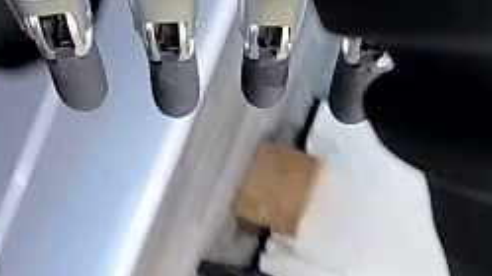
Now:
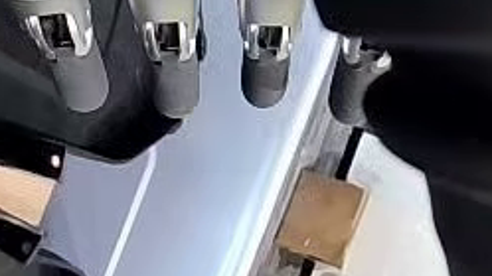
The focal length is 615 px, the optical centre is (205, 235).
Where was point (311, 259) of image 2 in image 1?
[266, 229]
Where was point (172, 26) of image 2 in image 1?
on the gripper
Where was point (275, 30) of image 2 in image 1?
on the gripper
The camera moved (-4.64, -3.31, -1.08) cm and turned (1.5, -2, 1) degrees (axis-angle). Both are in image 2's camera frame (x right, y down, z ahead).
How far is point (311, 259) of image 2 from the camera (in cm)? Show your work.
Match in image 1: (266, 229)
Lens distortion: small
With the camera's turn undone = (266, 229) rotated by (-1.5, 2, -1) degrees = (288, 244)
Disparity in x = 288 − 311 = -23 px
Pixels from centre = 288 − 205 = 83 px
Depth = (focal length × move right − pixels from centre × move ahead) ÷ disparity = (615 × (-4.64) − 83 × (-1.08)) ÷ (-23) = (-2853.6 − (-89.64)) ÷ (-23) = -2763.96 ÷ (-23) = 120.2 cm
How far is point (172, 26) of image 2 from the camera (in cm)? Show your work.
Match in image 1: it moves with the camera, so can't triangulate
Depth ≈ 15.6 cm
